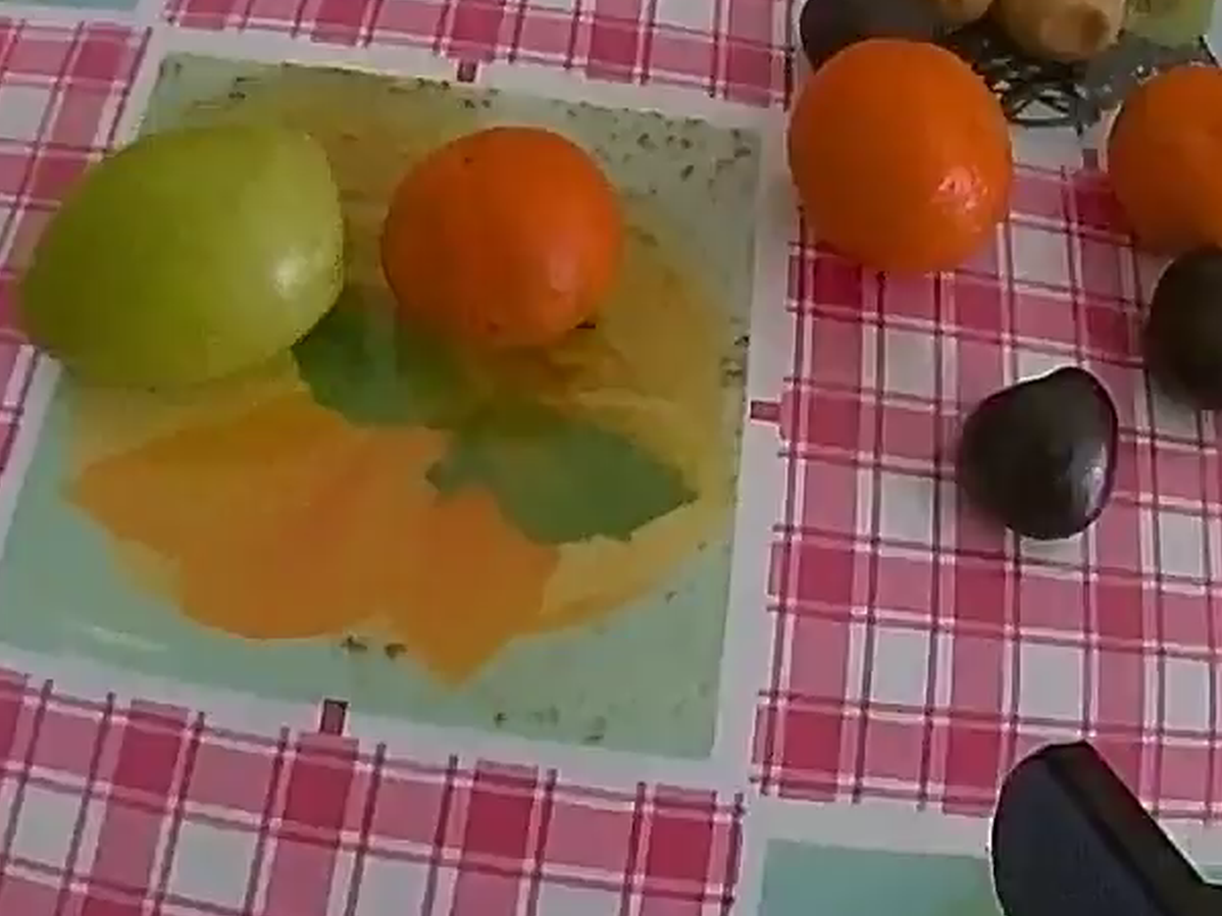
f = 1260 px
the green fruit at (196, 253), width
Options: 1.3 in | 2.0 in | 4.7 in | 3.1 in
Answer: 2.0 in
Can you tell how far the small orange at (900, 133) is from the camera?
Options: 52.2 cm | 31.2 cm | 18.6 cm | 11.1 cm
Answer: 18.6 cm
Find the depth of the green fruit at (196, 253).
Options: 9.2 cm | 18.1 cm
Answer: 18.1 cm
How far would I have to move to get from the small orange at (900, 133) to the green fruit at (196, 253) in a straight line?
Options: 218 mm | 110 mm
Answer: 110 mm
